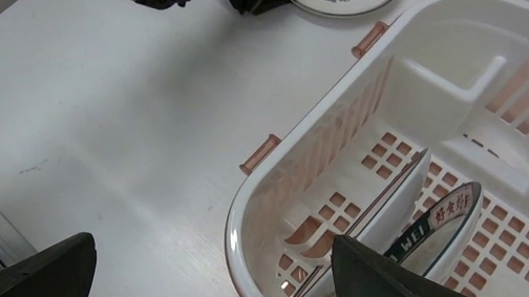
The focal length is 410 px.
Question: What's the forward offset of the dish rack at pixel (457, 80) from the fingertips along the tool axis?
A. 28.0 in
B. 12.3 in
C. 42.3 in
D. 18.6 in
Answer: B.

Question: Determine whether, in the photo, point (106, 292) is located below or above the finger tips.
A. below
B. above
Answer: A.

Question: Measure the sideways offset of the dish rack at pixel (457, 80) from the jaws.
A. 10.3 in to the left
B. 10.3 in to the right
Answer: B.

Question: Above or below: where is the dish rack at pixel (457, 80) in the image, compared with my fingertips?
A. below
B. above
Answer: B.

